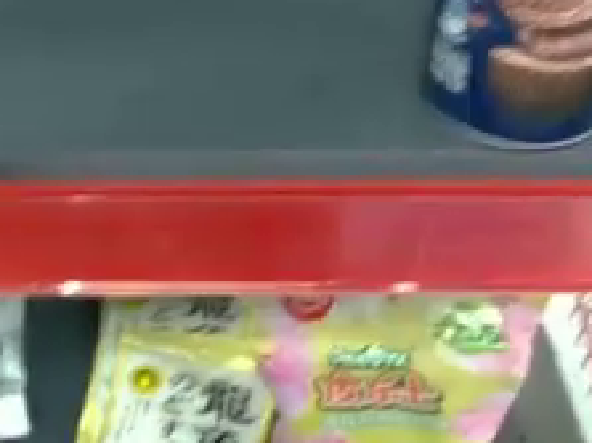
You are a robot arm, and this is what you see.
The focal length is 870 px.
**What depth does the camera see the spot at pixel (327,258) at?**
Approximately 0.303 m.

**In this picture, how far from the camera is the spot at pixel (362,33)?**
Approximately 0.342 m.

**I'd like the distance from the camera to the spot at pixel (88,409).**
Approximately 0.680 m.

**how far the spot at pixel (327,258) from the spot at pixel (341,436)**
Approximately 0.319 m.

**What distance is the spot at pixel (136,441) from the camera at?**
Approximately 0.647 m.

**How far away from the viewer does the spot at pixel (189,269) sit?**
Approximately 0.302 m.

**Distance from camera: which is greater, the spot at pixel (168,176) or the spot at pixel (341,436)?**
The spot at pixel (341,436).

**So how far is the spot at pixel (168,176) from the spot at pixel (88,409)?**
Approximately 0.438 m.

